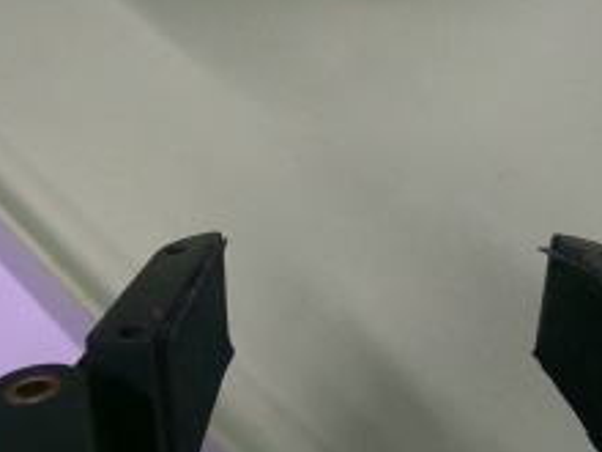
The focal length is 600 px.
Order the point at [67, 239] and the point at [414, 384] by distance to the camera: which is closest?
point at [414, 384]
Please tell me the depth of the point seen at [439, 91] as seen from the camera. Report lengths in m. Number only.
0.18
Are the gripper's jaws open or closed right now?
The gripper's jaws are open.
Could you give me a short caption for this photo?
A robot gripper hovers over a plain, pale grey surface with a patch of purple off to one side.
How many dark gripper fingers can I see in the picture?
Two fingers
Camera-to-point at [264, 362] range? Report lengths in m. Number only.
0.15
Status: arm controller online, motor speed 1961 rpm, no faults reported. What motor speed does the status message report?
The status message reports a motor speed of 1961 rpm.
